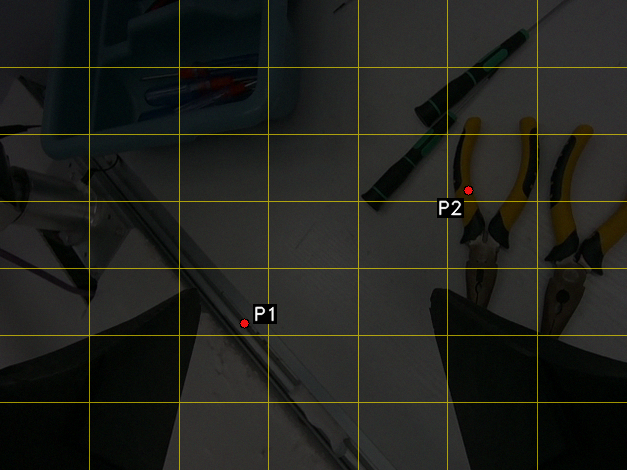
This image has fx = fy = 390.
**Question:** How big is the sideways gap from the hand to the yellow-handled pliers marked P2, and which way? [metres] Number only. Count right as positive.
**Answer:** 0.116

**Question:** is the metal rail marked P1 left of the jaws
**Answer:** yes

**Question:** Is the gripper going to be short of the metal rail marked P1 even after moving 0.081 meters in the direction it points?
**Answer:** yes

